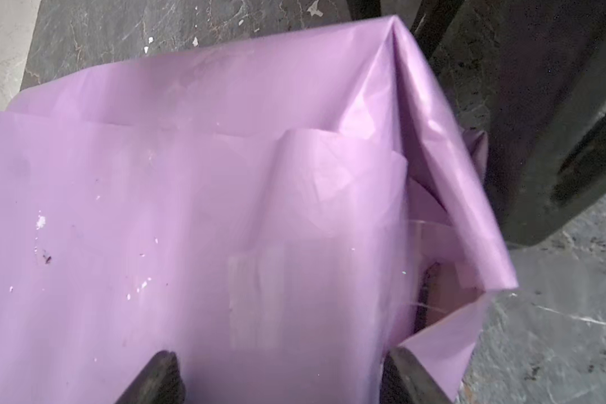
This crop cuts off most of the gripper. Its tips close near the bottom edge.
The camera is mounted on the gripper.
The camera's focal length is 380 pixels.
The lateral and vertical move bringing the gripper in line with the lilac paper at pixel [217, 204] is 1.6 cm left and 3.4 cm up.
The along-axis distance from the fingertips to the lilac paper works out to 2.3 cm.
